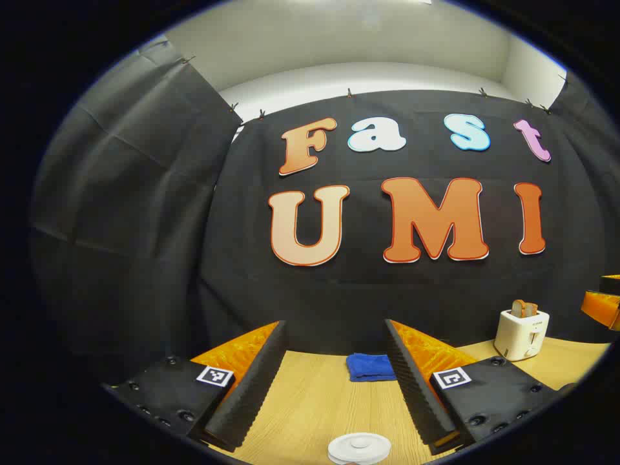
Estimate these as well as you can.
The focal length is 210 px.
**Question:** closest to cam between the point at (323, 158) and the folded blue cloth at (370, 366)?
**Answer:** The folded blue cloth at (370, 366).

